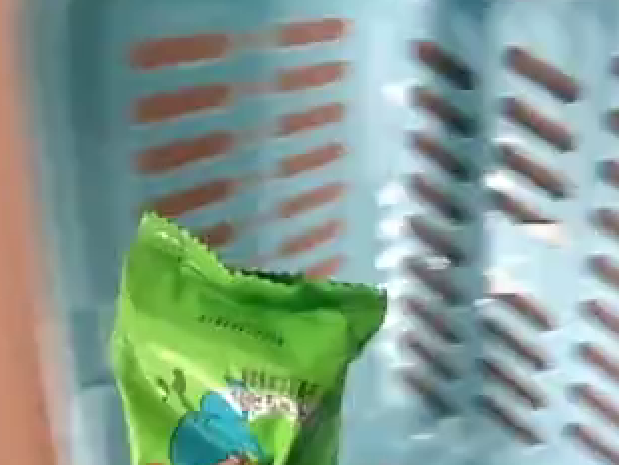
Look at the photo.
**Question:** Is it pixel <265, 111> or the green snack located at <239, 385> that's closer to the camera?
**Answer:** the green snack located at <239, 385>

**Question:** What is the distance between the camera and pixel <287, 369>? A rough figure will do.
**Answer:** 0.15 m

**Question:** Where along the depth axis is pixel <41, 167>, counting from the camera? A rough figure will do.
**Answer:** 0.26 m

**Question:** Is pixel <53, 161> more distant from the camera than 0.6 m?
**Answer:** no

